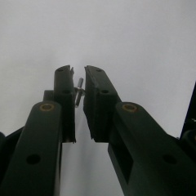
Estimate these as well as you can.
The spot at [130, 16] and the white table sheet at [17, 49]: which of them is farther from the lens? The spot at [130, 16]
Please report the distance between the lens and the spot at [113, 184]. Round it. Approximately 15 cm
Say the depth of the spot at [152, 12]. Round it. Approximately 18 cm
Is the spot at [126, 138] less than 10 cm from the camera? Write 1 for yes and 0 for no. 1
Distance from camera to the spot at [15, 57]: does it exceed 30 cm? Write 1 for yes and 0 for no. 0
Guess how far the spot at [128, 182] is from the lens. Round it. Approximately 7 cm
